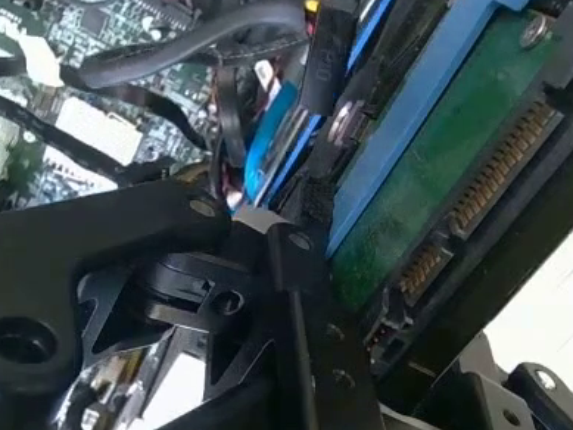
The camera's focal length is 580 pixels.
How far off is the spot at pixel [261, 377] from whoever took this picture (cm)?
About 8.5 cm
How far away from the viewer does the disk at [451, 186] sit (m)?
About 0.097 m
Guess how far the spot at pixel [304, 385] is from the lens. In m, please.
About 0.076 m
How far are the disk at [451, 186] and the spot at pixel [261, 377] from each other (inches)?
About 1.7 in
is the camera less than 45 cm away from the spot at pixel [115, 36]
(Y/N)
Y
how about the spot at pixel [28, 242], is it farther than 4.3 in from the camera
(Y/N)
N
